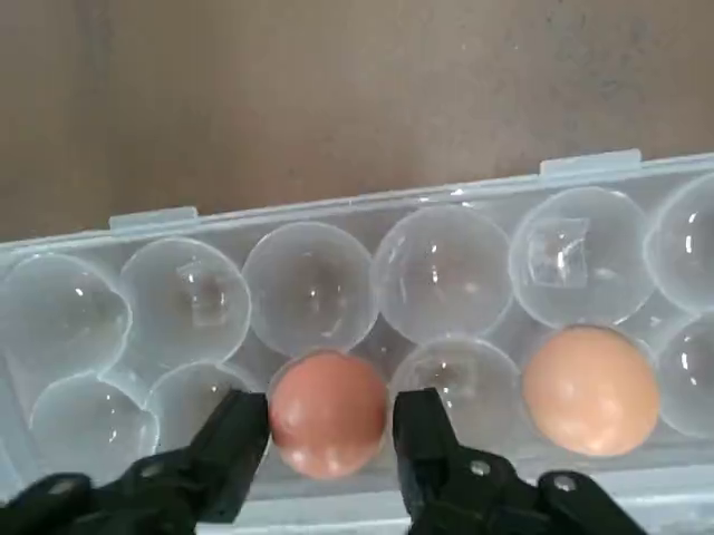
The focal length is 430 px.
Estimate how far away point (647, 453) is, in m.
0.160
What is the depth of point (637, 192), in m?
0.143
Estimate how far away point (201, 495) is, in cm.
9.1
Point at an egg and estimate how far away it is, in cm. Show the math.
Location: (329, 414)
Edge pixels: (327, 350), (327, 478)
Size in the image = 478 - 350 = 128 px
Real size ≈ 3.7 cm
Distance = focal length × real size / size in the image = 430 × 3.7 / 128 = 12.4 cm
